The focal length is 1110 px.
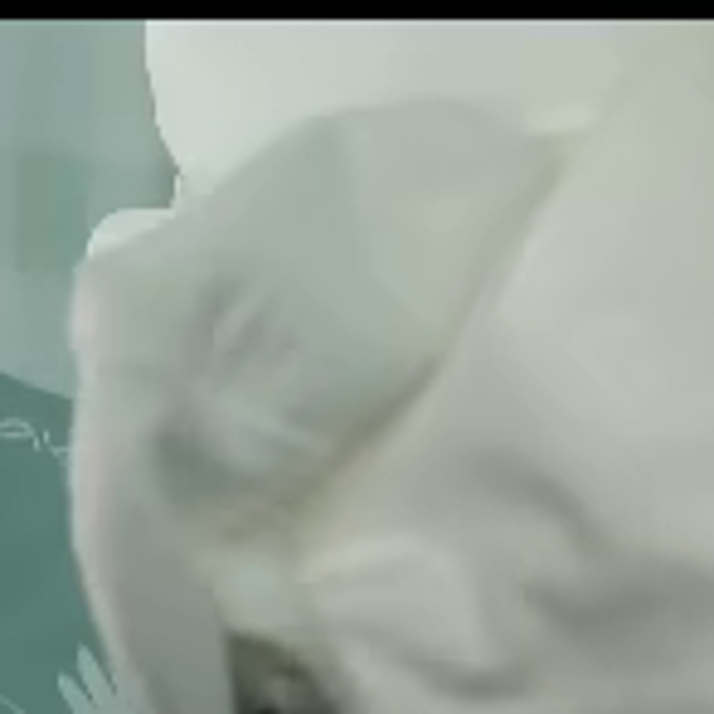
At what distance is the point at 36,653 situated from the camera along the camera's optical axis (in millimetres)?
413

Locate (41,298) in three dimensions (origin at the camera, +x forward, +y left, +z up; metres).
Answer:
(0.374, 0.107, 0.020)

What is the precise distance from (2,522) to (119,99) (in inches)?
6.82

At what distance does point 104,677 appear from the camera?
0.385 meters

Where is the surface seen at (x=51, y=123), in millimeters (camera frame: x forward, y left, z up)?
(356, 97, 74)

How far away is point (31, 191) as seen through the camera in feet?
1.207

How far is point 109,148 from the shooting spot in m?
0.340

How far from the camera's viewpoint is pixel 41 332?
377 millimetres

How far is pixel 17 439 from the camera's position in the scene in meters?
0.398

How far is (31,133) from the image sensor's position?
36.4 cm

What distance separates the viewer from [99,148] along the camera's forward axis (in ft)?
1.125

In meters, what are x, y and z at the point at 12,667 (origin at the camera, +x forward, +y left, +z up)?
(0.427, 0.138, -0.125)

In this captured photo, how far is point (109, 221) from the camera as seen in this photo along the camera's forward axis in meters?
0.344
